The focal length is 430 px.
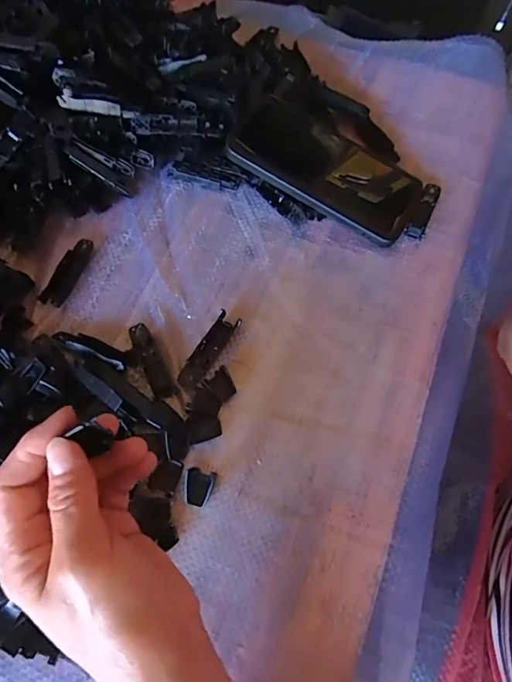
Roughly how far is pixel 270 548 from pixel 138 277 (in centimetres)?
22.8

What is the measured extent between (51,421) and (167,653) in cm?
11.1

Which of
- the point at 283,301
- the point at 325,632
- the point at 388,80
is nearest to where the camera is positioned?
the point at 325,632

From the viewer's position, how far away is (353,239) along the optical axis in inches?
14.49

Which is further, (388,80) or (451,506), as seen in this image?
(388,80)

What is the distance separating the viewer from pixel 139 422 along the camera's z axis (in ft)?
0.961

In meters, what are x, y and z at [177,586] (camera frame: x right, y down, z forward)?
(-0.037, 0.116, 0.203)

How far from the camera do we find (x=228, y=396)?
0.311 metres

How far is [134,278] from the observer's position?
0.355 metres

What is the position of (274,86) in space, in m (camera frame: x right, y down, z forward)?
(0.017, -0.235, 0.397)

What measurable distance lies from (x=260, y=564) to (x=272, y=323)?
16.9 cm

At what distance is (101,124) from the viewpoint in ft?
1.186

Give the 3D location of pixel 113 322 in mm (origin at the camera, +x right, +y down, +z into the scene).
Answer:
(-112, -14, 339)

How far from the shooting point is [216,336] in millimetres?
327

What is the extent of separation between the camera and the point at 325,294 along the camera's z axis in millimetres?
348

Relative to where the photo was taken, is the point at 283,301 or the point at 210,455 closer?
the point at 210,455

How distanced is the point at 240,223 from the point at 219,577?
0.904 ft

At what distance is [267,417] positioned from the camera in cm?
30.6

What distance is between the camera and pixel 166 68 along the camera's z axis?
394 mm

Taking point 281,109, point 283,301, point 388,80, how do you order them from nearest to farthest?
point 283,301, point 281,109, point 388,80

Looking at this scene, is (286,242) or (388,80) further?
(388,80)

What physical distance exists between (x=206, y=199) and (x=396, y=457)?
0.269m

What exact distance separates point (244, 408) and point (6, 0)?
40.1 centimetres
